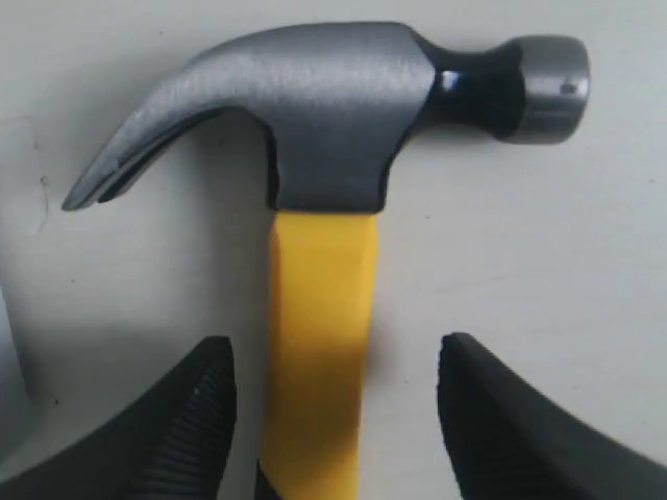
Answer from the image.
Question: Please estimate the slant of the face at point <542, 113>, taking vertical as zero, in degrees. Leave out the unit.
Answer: 62

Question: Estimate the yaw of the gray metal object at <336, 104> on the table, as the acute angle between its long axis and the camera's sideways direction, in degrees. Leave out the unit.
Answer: 1

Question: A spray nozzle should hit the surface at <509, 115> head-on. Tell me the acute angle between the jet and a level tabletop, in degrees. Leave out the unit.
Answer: 46

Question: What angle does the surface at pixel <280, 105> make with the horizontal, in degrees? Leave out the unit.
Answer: 7

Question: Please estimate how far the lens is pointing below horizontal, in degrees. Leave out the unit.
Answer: 77

